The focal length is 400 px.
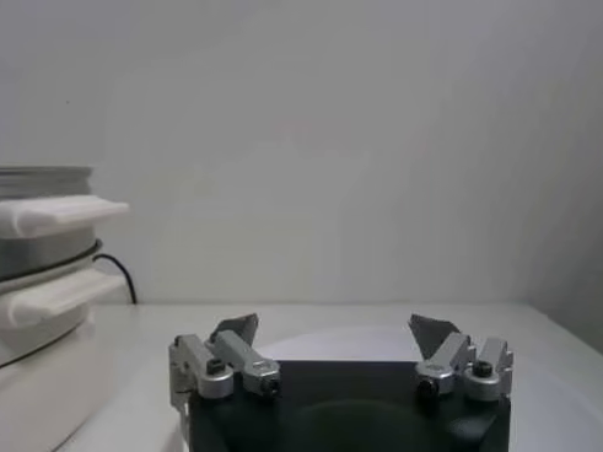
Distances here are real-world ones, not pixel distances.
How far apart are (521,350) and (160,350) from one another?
43.7cm

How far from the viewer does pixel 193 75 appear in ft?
1.991

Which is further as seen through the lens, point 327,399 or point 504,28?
point 504,28

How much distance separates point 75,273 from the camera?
1.046 ft

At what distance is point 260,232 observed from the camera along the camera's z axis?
2.086 ft

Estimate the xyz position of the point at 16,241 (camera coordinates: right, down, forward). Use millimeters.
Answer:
(-190, 10, 274)

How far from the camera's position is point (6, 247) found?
26.9 centimetres

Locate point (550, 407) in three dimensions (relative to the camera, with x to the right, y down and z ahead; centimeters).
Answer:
(21.0, 15.2, 32.7)

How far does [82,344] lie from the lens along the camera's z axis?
0.344m

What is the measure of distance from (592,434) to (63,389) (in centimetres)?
40.8

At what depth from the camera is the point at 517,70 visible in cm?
56.5

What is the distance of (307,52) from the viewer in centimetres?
58.5

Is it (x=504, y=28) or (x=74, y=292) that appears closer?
(x=74, y=292)

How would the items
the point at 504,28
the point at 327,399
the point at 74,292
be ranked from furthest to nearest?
the point at 504,28 → the point at 74,292 → the point at 327,399

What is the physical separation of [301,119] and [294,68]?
7.4cm

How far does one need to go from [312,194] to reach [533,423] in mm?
406

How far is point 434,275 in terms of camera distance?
0.626m

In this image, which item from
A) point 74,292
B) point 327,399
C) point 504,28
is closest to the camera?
point 327,399

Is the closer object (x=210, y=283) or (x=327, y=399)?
(x=327, y=399)

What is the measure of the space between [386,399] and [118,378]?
0.388 m

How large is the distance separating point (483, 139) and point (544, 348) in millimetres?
299

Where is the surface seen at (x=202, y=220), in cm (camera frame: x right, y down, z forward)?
(-15.6, -0.9, 64.1)

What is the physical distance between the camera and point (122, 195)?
0.648 metres
